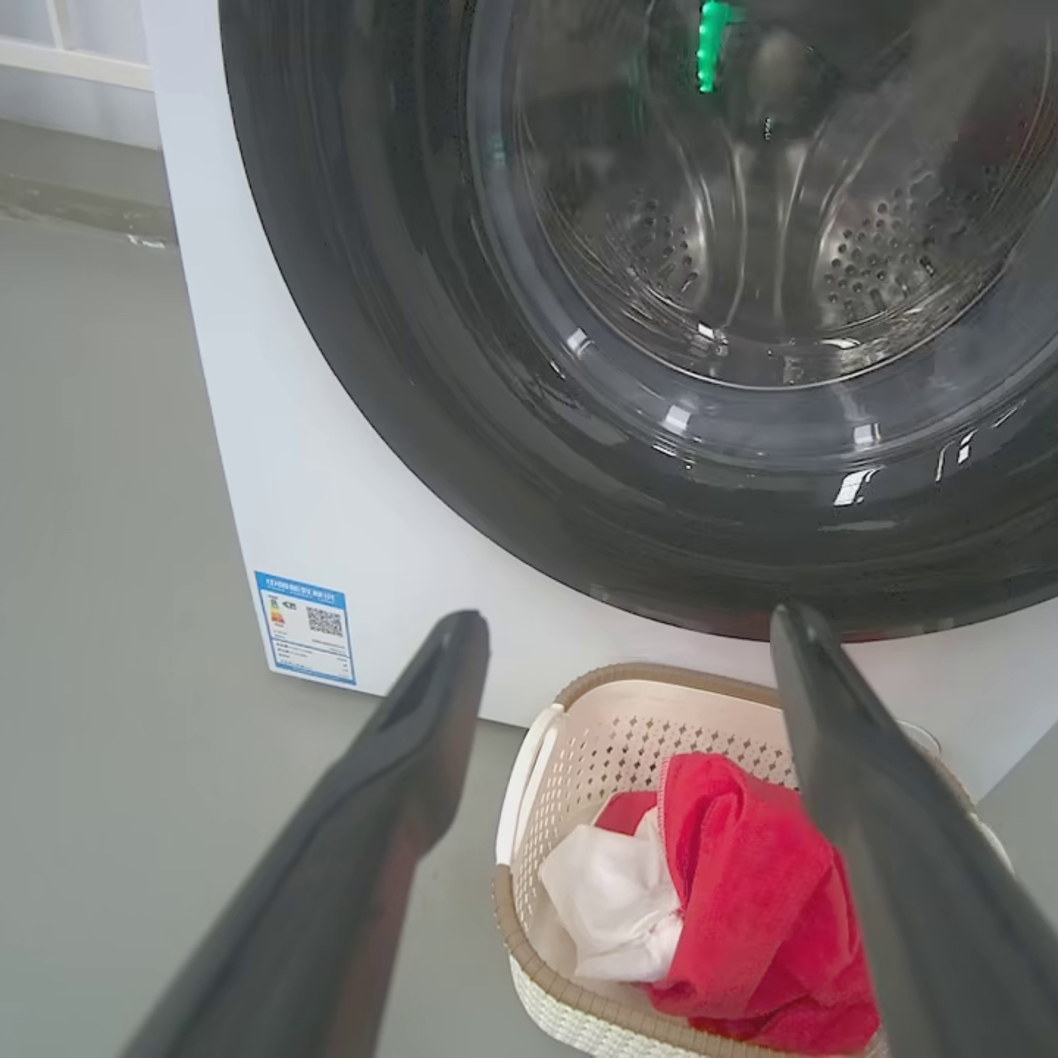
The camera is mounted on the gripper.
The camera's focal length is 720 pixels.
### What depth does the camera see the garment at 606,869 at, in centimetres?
46.6

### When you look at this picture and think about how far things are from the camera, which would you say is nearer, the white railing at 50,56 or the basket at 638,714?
basket

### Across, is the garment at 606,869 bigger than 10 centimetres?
No.

